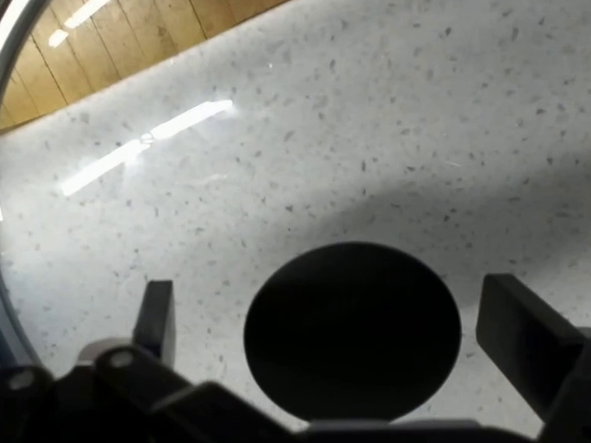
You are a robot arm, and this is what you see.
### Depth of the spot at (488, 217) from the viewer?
218mm

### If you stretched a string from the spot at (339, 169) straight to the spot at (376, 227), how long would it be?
27mm

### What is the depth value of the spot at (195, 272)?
219mm

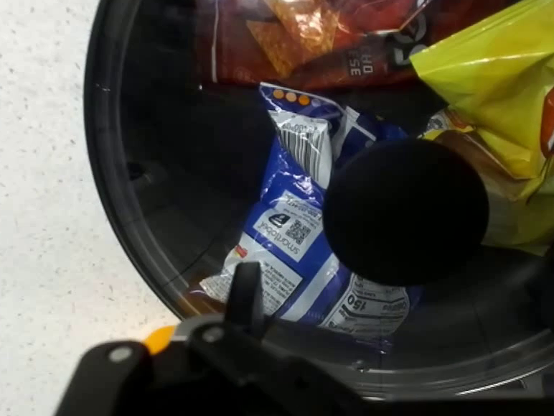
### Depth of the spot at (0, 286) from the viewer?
369mm

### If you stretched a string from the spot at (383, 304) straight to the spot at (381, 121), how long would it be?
98mm

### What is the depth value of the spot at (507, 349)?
285mm

